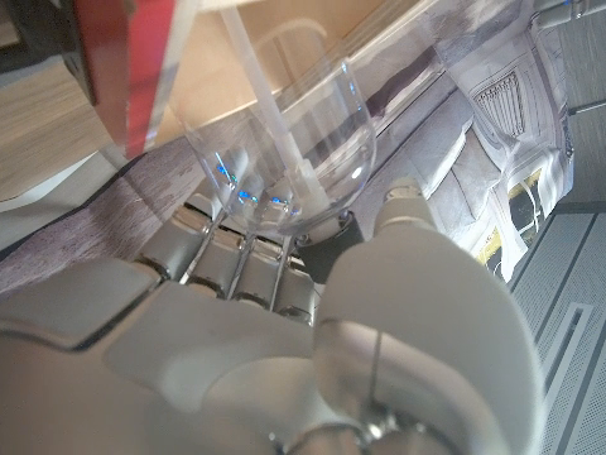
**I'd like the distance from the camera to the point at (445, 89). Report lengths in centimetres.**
72.5 cm

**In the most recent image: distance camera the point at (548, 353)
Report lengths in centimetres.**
134.0 cm

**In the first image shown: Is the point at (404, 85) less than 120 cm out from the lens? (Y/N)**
Y

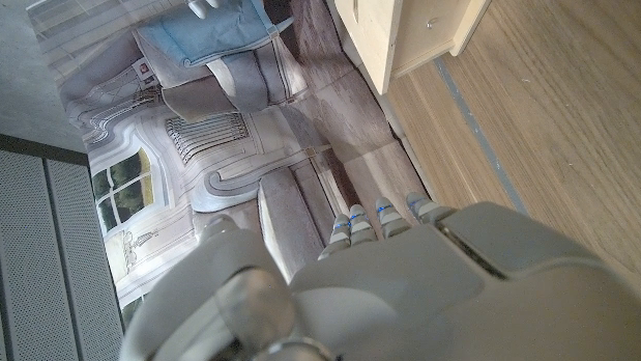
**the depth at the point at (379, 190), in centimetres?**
54.4 cm

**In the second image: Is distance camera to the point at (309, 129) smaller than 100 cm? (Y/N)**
Y

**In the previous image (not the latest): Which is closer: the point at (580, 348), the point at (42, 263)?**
the point at (42, 263)

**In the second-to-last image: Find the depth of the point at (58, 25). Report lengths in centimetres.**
9.9 cm

